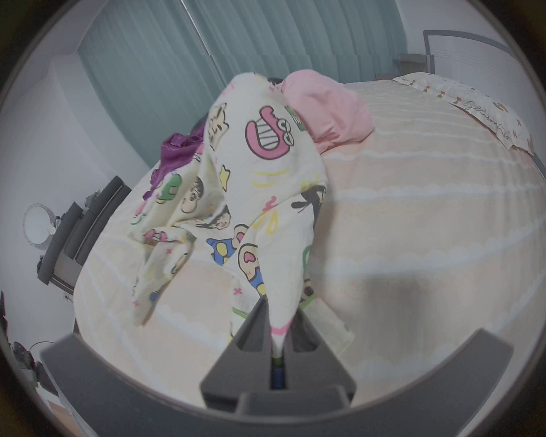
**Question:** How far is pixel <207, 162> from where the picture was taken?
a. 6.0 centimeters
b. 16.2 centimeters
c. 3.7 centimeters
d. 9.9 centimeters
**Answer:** b

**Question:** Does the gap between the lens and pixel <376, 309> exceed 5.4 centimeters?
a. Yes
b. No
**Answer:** a

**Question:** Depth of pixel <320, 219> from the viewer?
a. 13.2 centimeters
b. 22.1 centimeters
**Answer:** a

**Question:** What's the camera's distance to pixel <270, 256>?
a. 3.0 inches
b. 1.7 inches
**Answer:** a

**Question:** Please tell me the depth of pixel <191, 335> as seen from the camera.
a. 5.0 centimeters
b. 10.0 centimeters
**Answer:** b

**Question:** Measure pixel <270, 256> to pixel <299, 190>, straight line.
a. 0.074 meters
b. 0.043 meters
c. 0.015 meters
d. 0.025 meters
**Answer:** b

